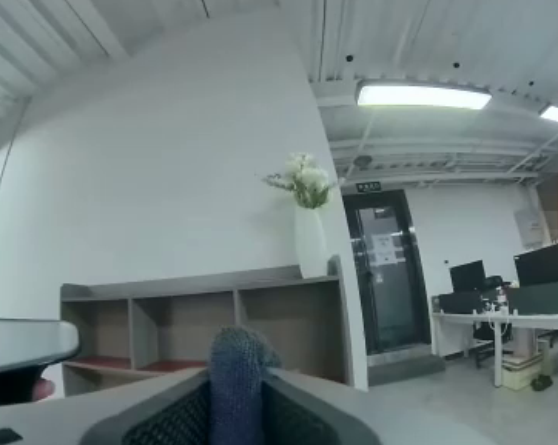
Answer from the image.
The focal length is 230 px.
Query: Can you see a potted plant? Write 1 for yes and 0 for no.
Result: 1
